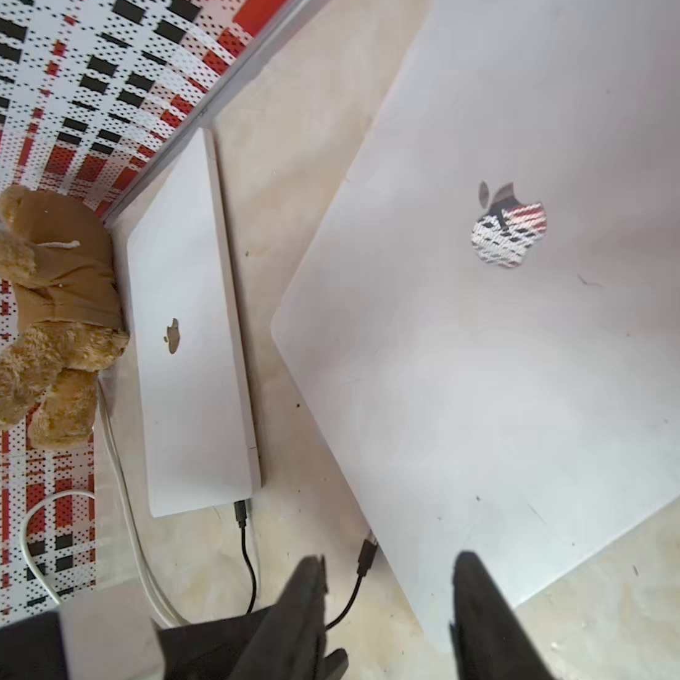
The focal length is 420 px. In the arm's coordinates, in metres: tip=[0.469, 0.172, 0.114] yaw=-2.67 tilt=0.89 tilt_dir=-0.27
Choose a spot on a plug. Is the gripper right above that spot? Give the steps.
Plug: pixel (368, 556)
Going straight down, the gripper lands at: (541, 512)
Offset right in the image ≈ -0.107 m
Offset up in the image ≈ -0.045 m
Image right, in the arm's axes = (cos(yaw), sin(yaw)) = (cos(-2.67), sin(-2.67)) = (-0.891, -0.454)
Image up, in the arm's axes = (-sin(yaw), cos(yaw)) = (0.454, -0.891)
Move = offset right * image right + offset up * image up = -0.107 * (-0.891, -0.454) + (-0.045) * (0.454, -0.891) = (0.075, 0.089) m
Target = tip + move = (0.469, 0.172) + (0.075, 0.089) = (0.544, 0.261) m
Length of the move = sqrt(0.075^2 + 0.089^2) = 0.116 m
Lined up (within 0.02 m)? 0.116 >= 0.02, so no
